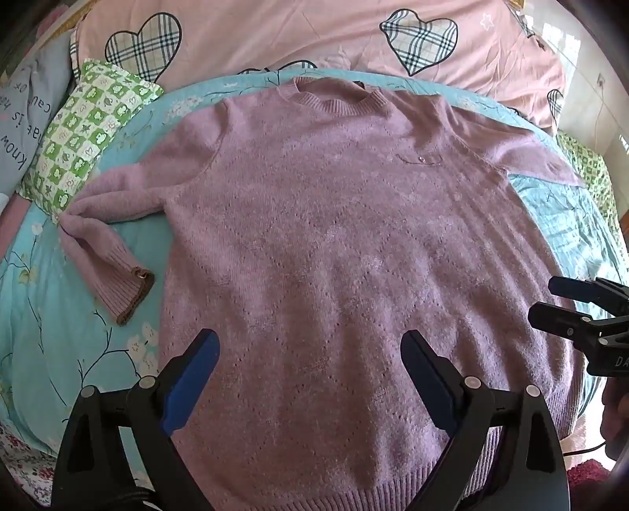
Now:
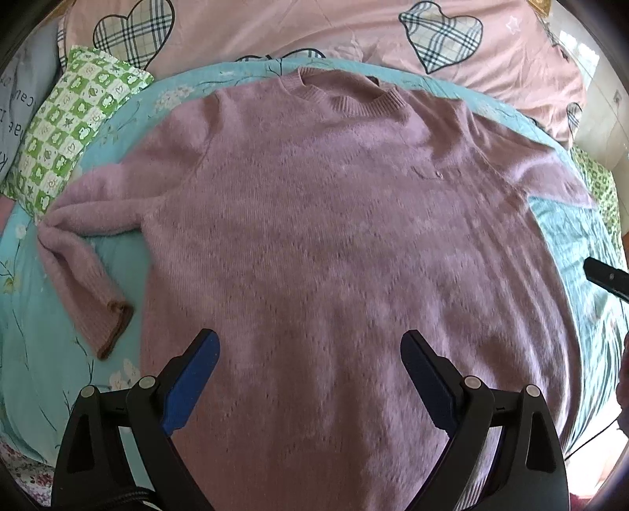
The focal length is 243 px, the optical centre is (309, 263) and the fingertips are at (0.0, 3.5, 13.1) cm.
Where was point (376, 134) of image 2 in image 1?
[363, 129]
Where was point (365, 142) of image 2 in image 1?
[353, 136]
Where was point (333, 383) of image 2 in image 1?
[336, 324]
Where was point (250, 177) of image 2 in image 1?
[257, 167]
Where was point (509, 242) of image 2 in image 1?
[490, 211]
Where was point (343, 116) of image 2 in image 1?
[334, 116]
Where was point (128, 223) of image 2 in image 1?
[151, 207]
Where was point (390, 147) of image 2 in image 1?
[376, 139]
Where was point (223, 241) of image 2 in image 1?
[237, 216]
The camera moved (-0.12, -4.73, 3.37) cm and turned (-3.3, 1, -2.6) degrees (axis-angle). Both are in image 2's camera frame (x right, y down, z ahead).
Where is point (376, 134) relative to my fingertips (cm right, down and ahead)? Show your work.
Same point in image 1: (363, 129)
Lens distortion: too large to triangulate
Depth by eye ~ 26.3 cm
Right of the camera ~ 8.4 cm
Down from the camera ~ -16.0 cm
Offset = (right, down, depth) - fingertips = (8.4, -16.0, 26.3) - (0.0, 3.5, 13.1) = (8.4, -19.5, 13.2) cm
Between the fingers? no
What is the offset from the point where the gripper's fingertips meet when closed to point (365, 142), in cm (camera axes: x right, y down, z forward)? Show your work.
Same point in image 1: (353, 136)
Lens distortion: too large to triangulate
Depth by eye ~ 25.9 cm
Right of the camera ~ 6.7 cm
Down from the camera ~ -14.4 cm
Offset = (right, down, depth) - fingertips = (6.7, -14.4, 25.9) - (0.0, 3.5, 13.1) = (6.7, -17.9, 12.8) cm
Between the fingers? no
